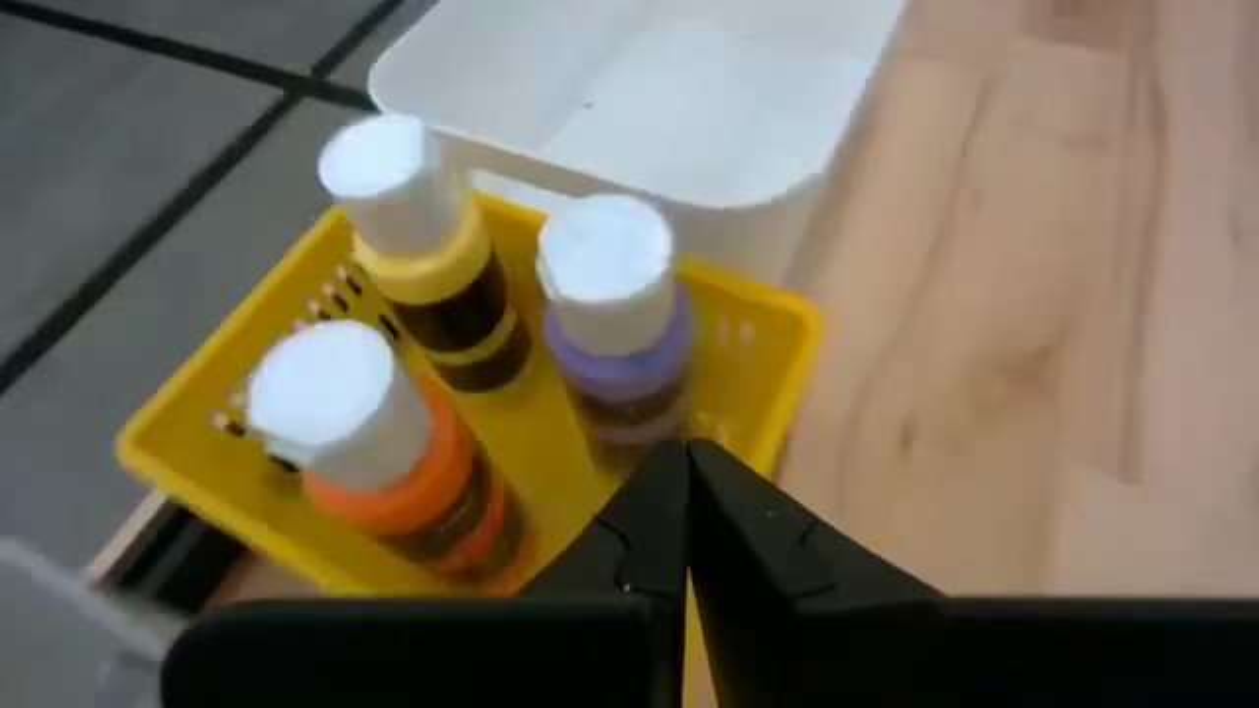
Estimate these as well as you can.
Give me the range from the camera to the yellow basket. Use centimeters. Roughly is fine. 17
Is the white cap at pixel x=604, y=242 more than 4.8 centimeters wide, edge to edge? nope
